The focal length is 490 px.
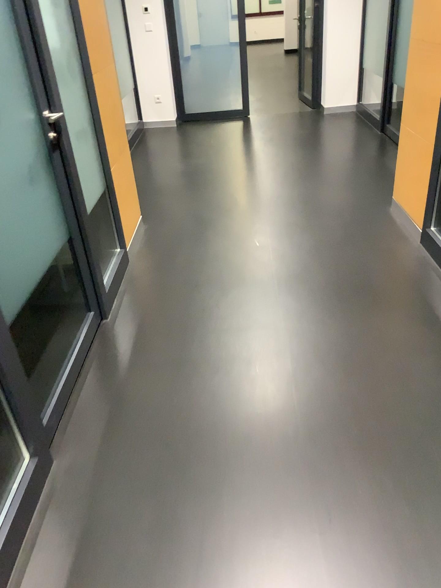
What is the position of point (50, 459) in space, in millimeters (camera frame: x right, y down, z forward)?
(-584, 594, 1683)

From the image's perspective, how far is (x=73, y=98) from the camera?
2.31 m

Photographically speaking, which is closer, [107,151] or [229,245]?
[107,151]

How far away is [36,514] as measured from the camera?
1547 mm

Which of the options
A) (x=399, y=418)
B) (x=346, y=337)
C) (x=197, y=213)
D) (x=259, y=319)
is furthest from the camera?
(x=197, y=213)

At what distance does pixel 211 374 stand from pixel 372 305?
91 cm

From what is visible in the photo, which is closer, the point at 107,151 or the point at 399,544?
the point at 399,544

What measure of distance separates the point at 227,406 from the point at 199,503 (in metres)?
0.43

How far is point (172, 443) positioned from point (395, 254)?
1792mm

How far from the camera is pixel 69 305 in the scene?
267 centimetres

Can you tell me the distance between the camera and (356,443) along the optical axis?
66.7 inches

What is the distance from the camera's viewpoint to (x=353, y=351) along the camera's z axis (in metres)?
2.12

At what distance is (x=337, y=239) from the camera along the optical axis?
310 cm

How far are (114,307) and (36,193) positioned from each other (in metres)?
0.90

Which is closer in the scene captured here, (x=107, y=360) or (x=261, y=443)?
(x=261, y=443)

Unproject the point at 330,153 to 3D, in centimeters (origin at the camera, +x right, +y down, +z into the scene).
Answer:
(106, -127, 463)

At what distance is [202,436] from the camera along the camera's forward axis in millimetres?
1776

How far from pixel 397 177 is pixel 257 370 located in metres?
1.88

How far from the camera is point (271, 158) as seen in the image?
462 cm

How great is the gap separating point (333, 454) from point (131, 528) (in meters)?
0.70

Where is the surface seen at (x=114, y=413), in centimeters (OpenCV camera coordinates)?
(-41, 50, 193)

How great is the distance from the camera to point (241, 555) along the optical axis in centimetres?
139

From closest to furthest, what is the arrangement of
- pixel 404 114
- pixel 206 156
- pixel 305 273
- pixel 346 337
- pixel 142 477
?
pixel 142 477, pixel 346 337, pixel 305 273, pixel 404 114, pixel 206 156
